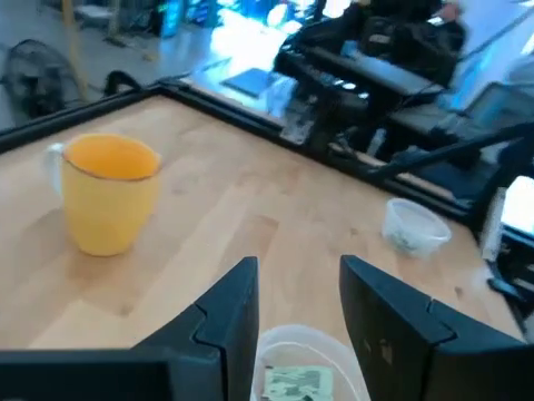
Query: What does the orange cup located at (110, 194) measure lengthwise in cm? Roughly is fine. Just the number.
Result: 12
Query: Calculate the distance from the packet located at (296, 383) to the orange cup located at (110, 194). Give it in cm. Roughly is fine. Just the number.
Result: 22
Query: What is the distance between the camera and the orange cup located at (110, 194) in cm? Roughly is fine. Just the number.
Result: 31
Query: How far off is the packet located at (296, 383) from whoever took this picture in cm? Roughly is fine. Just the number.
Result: 28
